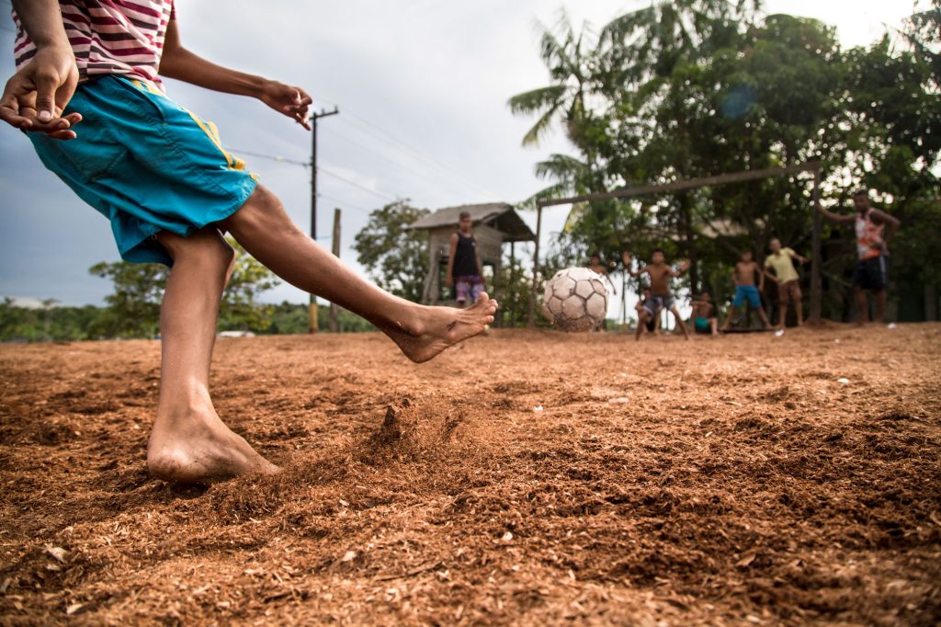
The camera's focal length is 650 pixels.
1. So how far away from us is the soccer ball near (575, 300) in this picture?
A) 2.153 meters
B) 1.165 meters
A)
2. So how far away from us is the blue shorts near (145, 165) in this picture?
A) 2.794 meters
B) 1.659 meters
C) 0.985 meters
C)
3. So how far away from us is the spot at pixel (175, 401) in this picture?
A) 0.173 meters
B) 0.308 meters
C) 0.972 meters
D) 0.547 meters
C)
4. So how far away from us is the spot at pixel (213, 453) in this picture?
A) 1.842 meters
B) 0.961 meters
B)
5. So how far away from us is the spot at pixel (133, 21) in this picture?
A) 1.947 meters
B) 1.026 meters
B)
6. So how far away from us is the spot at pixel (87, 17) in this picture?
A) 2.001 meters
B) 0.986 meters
B)
